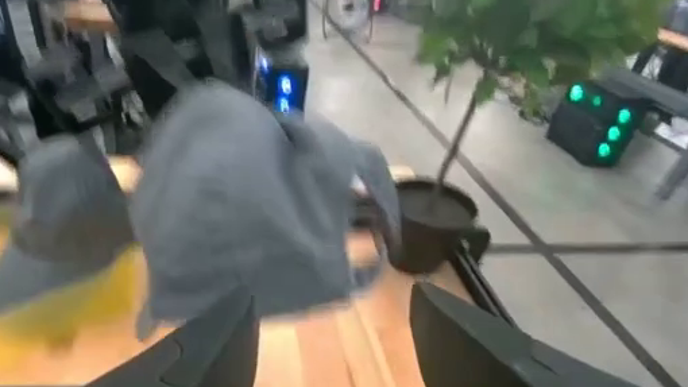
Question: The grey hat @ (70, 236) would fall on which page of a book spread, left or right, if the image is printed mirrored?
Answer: Right.

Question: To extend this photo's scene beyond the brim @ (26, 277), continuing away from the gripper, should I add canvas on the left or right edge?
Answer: Left.

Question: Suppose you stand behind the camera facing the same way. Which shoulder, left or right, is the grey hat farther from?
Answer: Right.

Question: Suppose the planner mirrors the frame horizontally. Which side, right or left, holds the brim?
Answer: Right.

